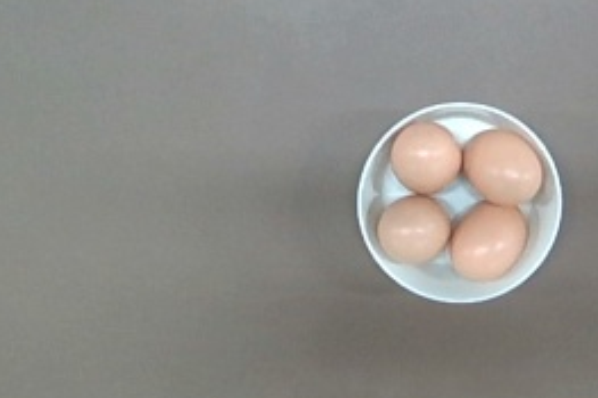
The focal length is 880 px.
If I pad the canvas so the brown egg at x=489, y=237 ends up centred, which side needs the extra padding, left or right?
right
To hold on to the brown egg at x=489, y=237 with a single half-width crop, which side should I cut away, right or left?
left
If a short strip of tape had to go all the way around its width, which is it more likely to reach around, the bowl at x=435, y=278 or the brown egg at x=489, y=237?
the brown egg
If the right half of the photo were blacked out, could you still see the bowl at x=435, y=278?
no
